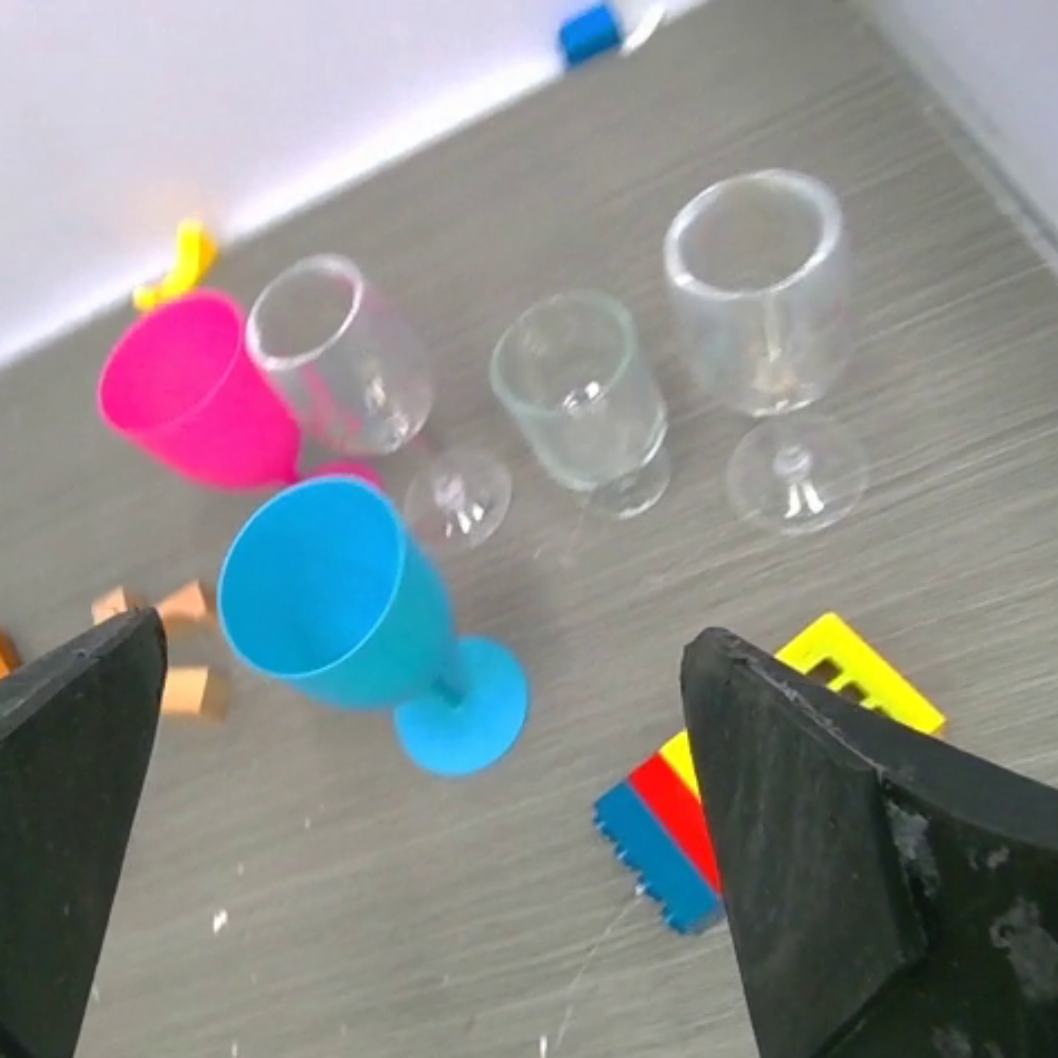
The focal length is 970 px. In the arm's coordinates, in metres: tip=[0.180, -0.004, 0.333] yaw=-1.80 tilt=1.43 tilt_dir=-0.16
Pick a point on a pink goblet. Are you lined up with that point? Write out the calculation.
Pink goblet: pixel (190, 347)
Where the gripper would land if lowered straight down: (752, 933)
Offset right in the picture: about -0.217 m
Offset up in the picture: about 0.276 m
Picture right, in the arm's axes = (cos(yaw), sin(yaw)) = (cos(-1.80), sin(-1.80)) = (-0.227, -0.974)
Picture up, in the arm's axes = (-sin(yaw), cos(yaw)) = (0.974, -0.227)
Move = offset right * picture right + offset up * picture up = -0.217 * (-0.227, -0.974) + 0.276 * (0.974, -0.227) = (0.318, 0.149) m
Target = tip + move = (0.180, -0.004) + (0.318, 0.149) = (0.498, 0.145) m
Length of the move = sqrt(0.318^2 + 0.149^2) = 0.351 m
Lined up (within 0.02 m)? 0.351 >= 0.02, so no
